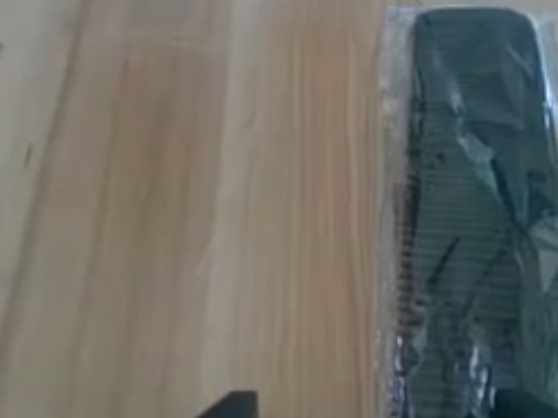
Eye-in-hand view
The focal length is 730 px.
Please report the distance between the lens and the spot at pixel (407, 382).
The depth is 10.7 centimetres.
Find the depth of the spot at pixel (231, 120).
Maybe 14.2 centimetres.
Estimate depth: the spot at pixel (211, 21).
Roughly 16.0 centimetres.
